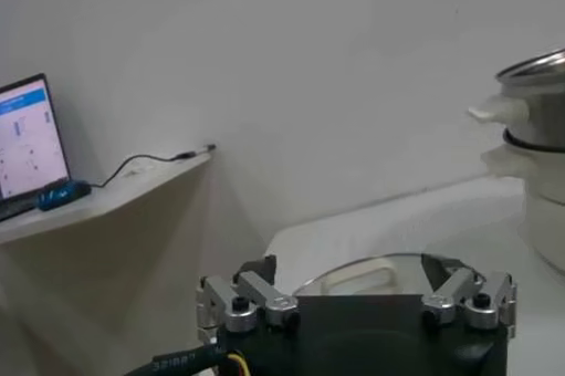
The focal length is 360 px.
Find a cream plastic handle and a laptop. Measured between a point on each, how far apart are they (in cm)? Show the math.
Cream plastic handle: pixel (502, 110), depth ≈ 35.8 cm
Laptop: pixel (19, 152), depth ≈ 77.4 cm
Difference across the image ≈ 84.1 cm
Depth difference = 77.4 - 35.8 = 41.6 cm
Total distance = sqrt(difference across the image^2 + depth difference^2) = sqrt(84.1^2 + 41.6^2) = 93.8 cm
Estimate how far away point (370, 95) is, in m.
0.724
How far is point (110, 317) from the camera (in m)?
0.931
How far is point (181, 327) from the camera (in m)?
0.917
